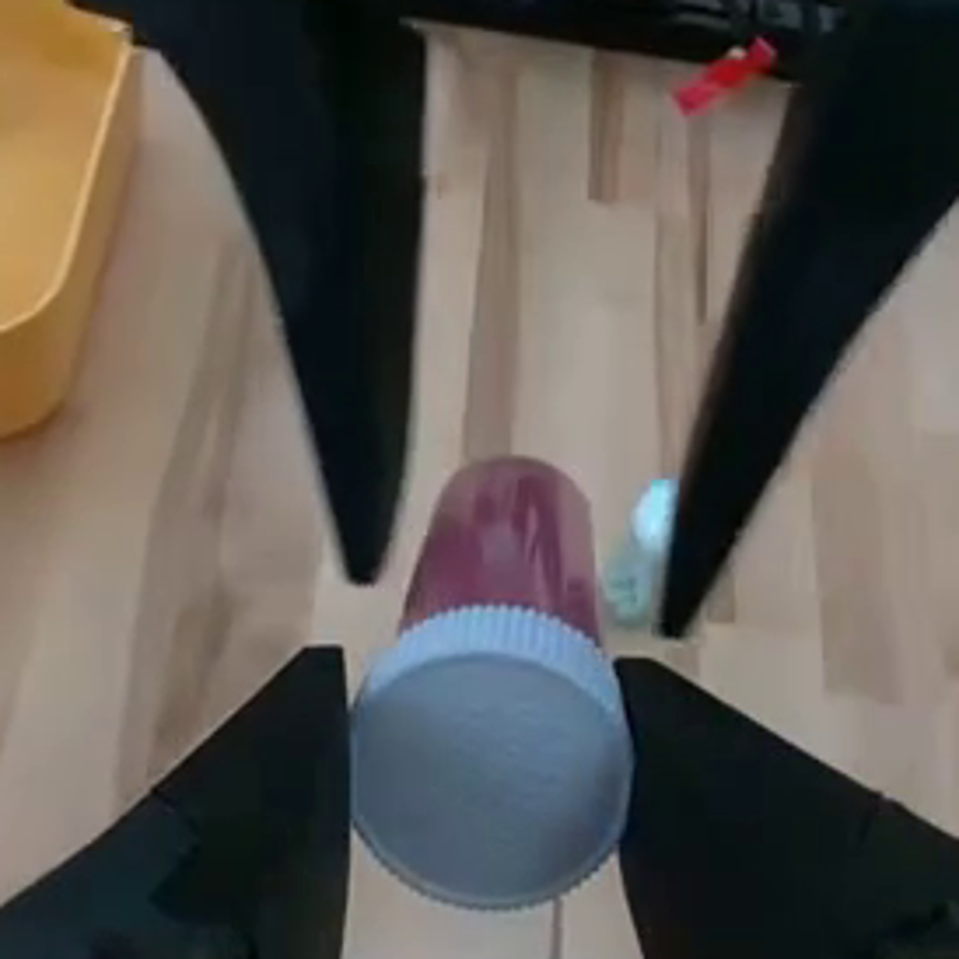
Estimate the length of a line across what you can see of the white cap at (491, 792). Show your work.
True span: about 2.7 cm
Edges: (491, 607), (491, 908)
Apparent span = 908 - 607 = 301 px
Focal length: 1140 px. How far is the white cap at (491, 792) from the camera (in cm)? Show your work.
Depth = focal length * true span / apparent span = 1140 * 2.7 / 301 = 10.2 cm
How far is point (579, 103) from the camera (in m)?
0.499
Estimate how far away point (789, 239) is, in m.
0.114
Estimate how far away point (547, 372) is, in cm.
43.1
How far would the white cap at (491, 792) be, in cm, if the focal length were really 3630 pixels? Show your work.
Depth = focal length * true span / apparent span = 3630 * 2.7 / 301 = 32.6 cm
